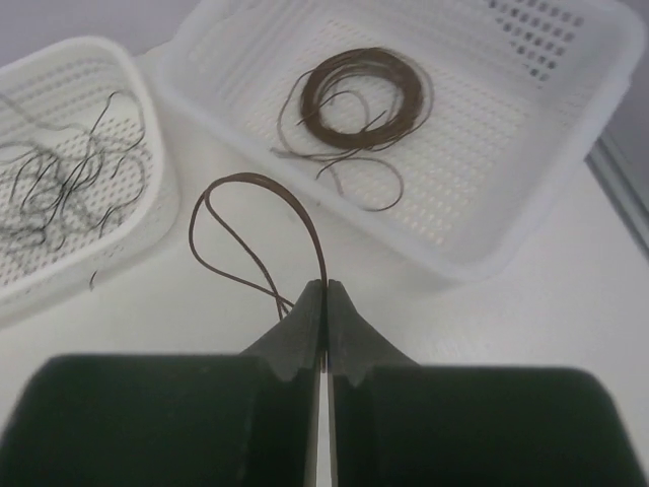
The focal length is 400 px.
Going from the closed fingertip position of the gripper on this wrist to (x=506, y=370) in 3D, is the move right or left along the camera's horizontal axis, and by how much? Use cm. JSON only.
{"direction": "right", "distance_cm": 1.7}

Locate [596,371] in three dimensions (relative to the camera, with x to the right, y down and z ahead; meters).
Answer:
(0.230, 0.104, 0.332)

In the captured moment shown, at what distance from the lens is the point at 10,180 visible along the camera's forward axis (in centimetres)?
47.0

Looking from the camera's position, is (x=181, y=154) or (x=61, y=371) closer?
(x=61, y=371)

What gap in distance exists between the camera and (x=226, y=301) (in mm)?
395

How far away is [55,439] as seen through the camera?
30 mm

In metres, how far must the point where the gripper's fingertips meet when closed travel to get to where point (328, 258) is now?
0.24

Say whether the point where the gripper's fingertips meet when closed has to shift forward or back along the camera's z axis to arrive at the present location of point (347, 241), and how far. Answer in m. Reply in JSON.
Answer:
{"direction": "forward", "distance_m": 0.245}

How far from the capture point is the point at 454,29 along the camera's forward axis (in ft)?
1.34

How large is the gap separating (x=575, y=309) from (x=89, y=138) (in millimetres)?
553

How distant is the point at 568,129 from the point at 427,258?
15.7cm

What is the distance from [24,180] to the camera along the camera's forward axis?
18.39 inches

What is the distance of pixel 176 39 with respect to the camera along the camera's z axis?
0.37 meters

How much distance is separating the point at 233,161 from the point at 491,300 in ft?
0.99

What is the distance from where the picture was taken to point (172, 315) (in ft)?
1.31

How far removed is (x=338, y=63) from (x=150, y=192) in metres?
0.25

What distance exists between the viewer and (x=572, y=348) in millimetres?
340

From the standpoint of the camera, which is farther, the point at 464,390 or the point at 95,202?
the point at 95,202

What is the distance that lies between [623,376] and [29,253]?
600 millimetres

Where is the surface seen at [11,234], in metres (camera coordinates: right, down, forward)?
(-0.359, -0.016, 0.448)

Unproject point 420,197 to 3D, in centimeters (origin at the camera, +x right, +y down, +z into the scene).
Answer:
(9.5, -5.1, 39.5)

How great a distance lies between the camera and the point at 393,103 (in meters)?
0.42

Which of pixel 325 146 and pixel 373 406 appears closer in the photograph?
pixel 373 406

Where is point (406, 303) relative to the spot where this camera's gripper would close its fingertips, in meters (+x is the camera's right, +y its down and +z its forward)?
(0.076, 0.034, 0.220)

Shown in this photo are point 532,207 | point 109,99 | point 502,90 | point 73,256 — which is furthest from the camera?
point 109,99

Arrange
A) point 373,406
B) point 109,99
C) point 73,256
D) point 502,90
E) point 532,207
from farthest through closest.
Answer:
point 109,99 > point 502,90 > point 73,256 > point 532,207 > point 373,406

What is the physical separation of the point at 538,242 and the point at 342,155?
21.0cm
